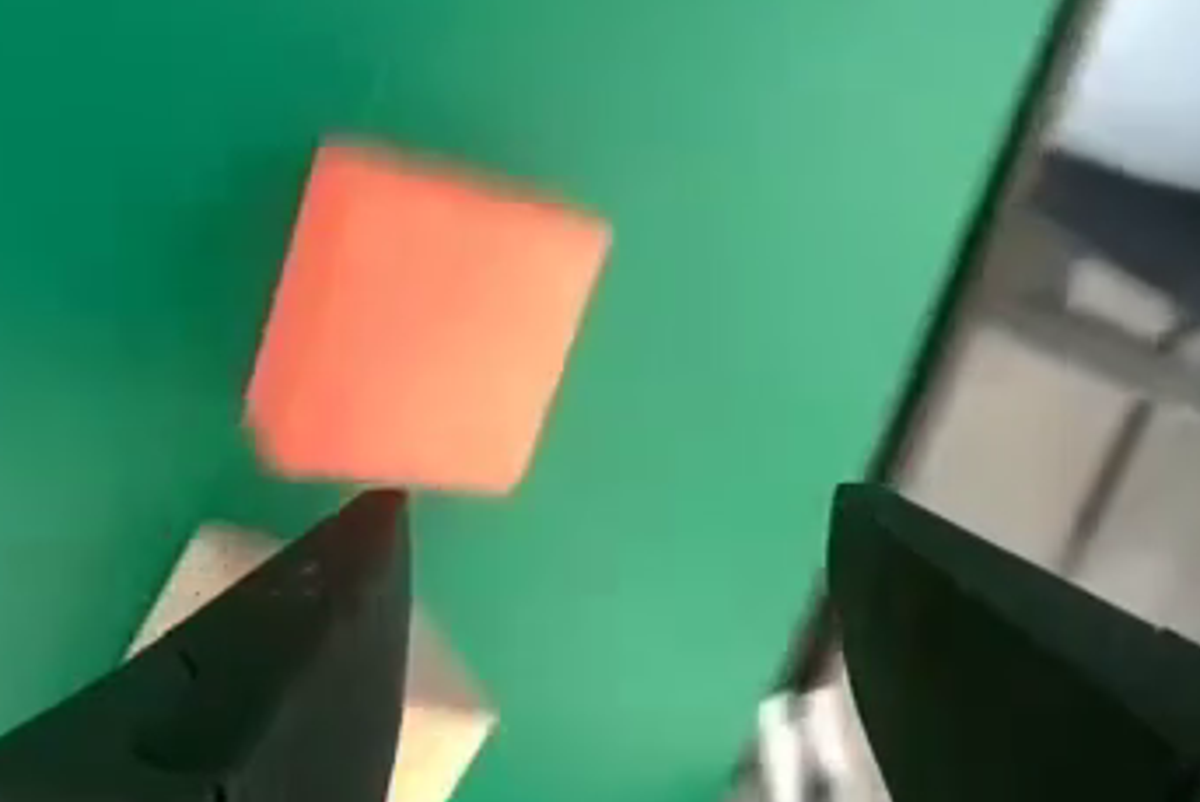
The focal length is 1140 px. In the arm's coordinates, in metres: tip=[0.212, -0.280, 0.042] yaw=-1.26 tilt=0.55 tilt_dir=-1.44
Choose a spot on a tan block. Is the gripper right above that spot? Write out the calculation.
Tan block: at (449, 719)
Where the gripper would land: (521, 453)
Error right in the picture ≈ -0.015 m
Error up in the picture ≈ -0.021 m
Picture right, in the arm's axes = (cos(yaw), sin(yaw)) = (cos(-1.26), sin(-1.26)) = (0.306, -0.952)
Picture up, in the arm's axes = (-sin(yaw), cos(yaw)) = (0.952, 0.306)
Move = error right · picture right + error up · picture up = -0.015 · (0.306, -0.952) + (-0.021) · (0.952, 0.306) = (-0.025, 0.008) m
Goal = tip + move = (0.212, -0.280) + (-0.025, 0.008) = (0.187, -0.272) m
Length of the move = √((-0.025)² + 0.008²) = 0.026 m
Lined up (within 0.02 m)? 0.026 ≥ 0.02, so no
